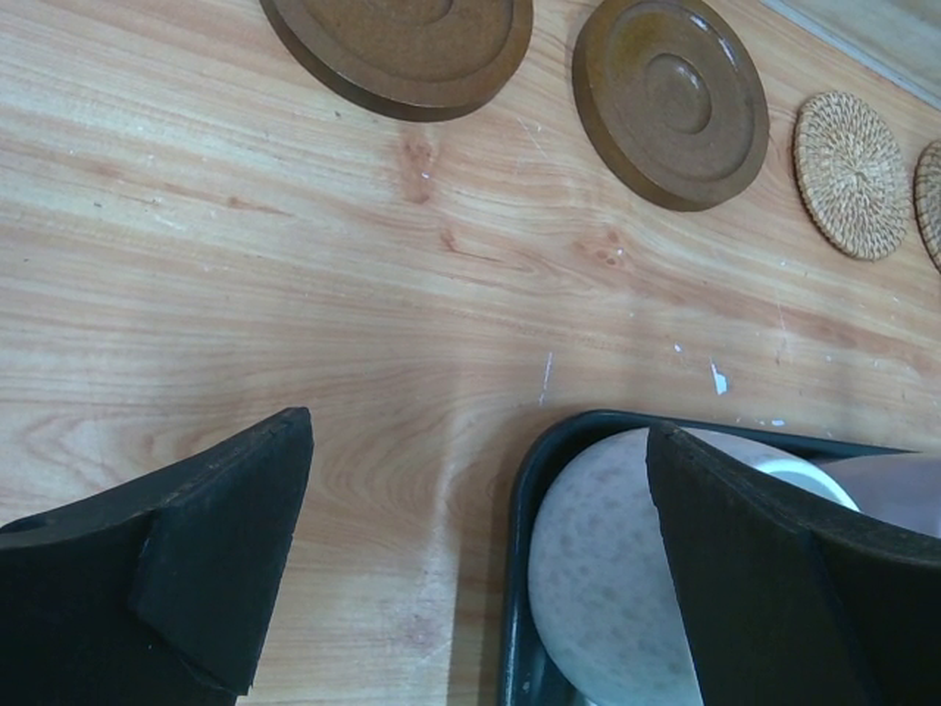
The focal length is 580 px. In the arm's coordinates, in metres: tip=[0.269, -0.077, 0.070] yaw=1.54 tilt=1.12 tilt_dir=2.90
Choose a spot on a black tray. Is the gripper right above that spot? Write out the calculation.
Black tray: pixel (531, 680)
Going straight down, the gripper lands at: (409, 440)
Error right in the picture ≈ 0.047 m
Error up in the picture ≈ -0.082 m
Picture right, in the arm's axes = (cos(yaw), sin(yaw)) = (cos(1.54), sin(1.54)) = (0.031, 1.000)
Picture up, in the arm's axes = (-sin(yaw), cos(yaw)) = (-1.000, 0.031)
Move = error right × picture right + error up × picture up = 0.047 × (0.031, 1.000) + (-0.082) × (-1.000, 0.031) = (0.083, 0.044) m
New position = tip + move = (0.269, -0.077) + (0.083, 0.044) = (0.352, -0.033) m
Length of the move = √(0.083² + 0.044²) = 0.094 m
Lined up (within 0.02 m)? 0.094 ≥ 0.02, so no
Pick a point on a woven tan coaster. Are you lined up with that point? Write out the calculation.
Woven tan coaster: pixel (847, 155)
Going straight down, the gripper lands at: (409, 440)
Error right in the picture ≈ 0.244 m
Error up in the picture ≈ 0.171 m
Picture right, in the arm's axes = (cos(yaw), sin(yaw)) = (cos(1.54), sin(1.54)) = (0.031, 1.000)
Picture up, in the arm's axes = (-sin(yaw), cos(yaw)) = (-1.000, 0.031)
Move = error right × picture right + error up × picture up = 0.244 × (0.031, 1.000) + 0.171 × (-1.000, 0.031) = (-0.163, 0.249) m
New position = tip + move = (0.269, -0.077) + (-0.163, 0.249) = (0.106, 0.172) m
Length of the move = √((-0.163)² + 0.249²) = 0.298 m
Lined up (within 0.02 m)? 0.298 ≥ 0.02, so no
